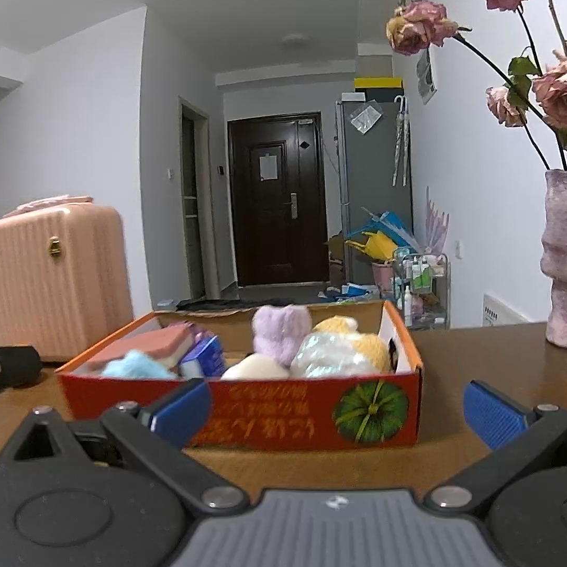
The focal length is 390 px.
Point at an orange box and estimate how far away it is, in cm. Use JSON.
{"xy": [353, 412], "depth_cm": 29.4}
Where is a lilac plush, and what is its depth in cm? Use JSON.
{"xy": [280, 330], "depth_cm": 34.5}
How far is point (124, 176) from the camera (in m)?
2.484
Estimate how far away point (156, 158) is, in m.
2.763
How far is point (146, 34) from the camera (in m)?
2.296
